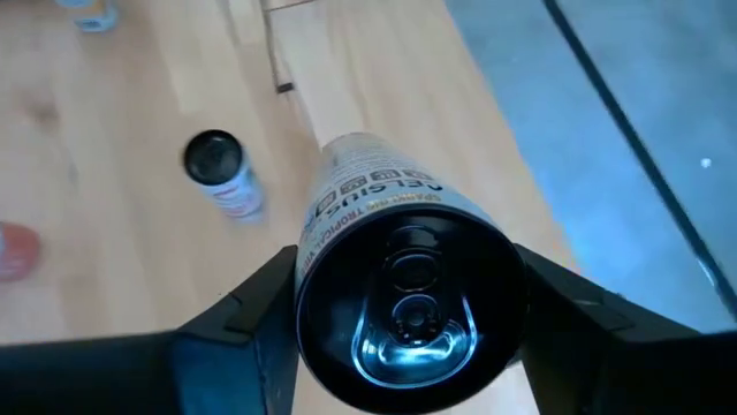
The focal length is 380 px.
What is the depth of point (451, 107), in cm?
39.5
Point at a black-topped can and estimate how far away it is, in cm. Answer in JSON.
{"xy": [215, 160], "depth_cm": 33.7}
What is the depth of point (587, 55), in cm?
161.0
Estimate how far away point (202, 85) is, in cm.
51.8
